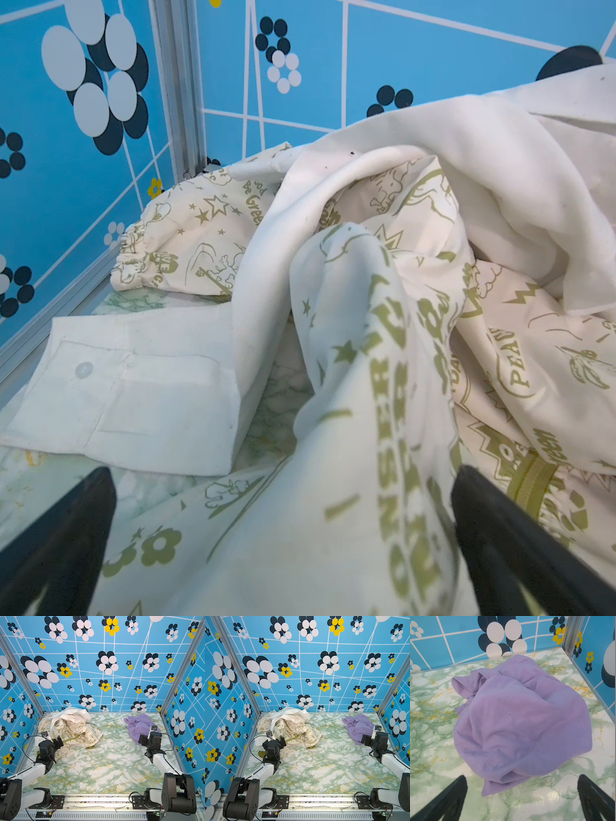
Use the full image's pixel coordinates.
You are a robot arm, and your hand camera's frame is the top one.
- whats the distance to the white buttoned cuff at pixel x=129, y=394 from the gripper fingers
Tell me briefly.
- My estimate: 0.183 m.
